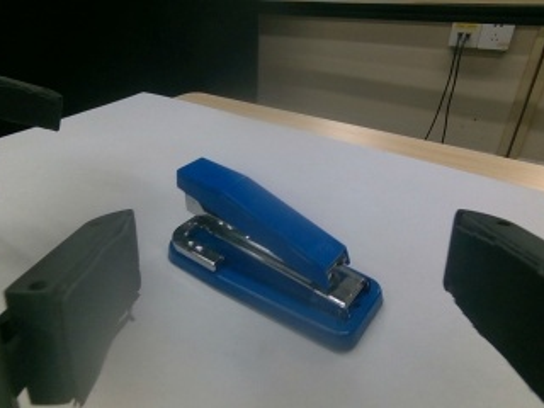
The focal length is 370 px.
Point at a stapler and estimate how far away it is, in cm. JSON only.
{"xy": [272, 249], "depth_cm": 19.8}
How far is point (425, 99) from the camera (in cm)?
130.6
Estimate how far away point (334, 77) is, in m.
1.46
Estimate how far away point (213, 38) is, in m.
1.11
